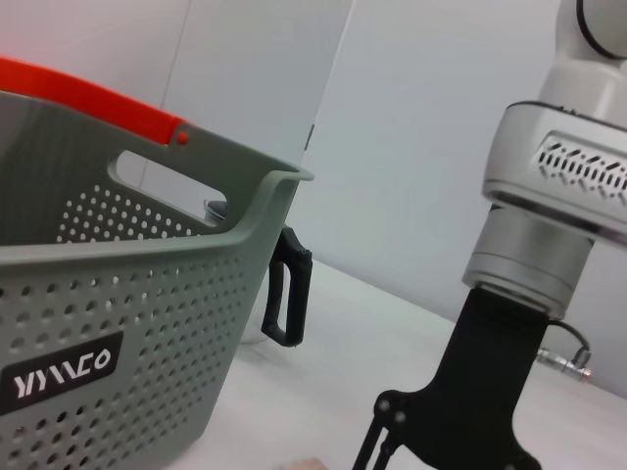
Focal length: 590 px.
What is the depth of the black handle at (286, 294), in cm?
55.2
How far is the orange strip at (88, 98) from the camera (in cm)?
45.2
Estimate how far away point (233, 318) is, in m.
0.357
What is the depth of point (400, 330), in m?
0.774
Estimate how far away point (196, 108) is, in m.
0.671
